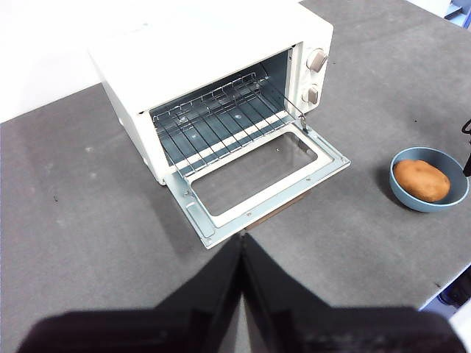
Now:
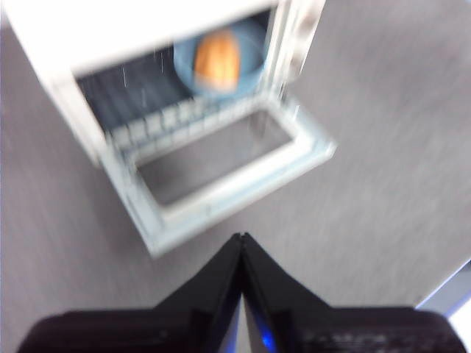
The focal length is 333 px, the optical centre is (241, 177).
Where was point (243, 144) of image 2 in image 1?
[275, 164]
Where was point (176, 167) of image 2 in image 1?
[221, 185]
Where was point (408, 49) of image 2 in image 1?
[412, 80]
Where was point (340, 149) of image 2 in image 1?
[358, 163]
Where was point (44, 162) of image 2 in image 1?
[120, 187]
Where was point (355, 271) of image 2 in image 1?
[379, 260]
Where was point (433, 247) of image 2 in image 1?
[450, 239]
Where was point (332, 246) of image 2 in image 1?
[356, 241]
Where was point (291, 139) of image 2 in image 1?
[312, 157]
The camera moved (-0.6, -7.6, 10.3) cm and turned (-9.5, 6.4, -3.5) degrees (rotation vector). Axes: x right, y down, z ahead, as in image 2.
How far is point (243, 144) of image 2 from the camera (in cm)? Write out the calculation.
Match in image 1: (275, 164)
Lens distortion: small
Without the rotation = (275, 164) rotated by (9.5, -6.4, 3.5) degrees = (240, 109)
Shift in y = 109 - 144 = -35 px
Pixels from centre = 109 - 177 = -68 px
Depth = (focal length * move down - pixels from centre * move ahead) / shift = (333 * (-7.6) - (-68) * 10.3) / (-35) = (-2530.8 - (-700.4)) / (-35) = -1830.4 / (-35) = 52.3 cm
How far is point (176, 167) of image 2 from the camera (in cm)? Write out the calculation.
Match in image 1: (221, 185)
Lens distortion: small
Without the rotation = (221, 185) rotated by (9.5, -6.4, 3.5) degrees = (184, 127)
Shift in y = 127 - 167 = -40 px
Pixels from centre = 127 - 177 = -50 px
Depth = (focal length * move down - pixels from centre * move ahead) / shift = (333 * (-7.6) - (-50) * 10.3) / (-40) = (-2530.8 - (-515)) / (-40) = -2015.8 / (-40) = 50.4 cm
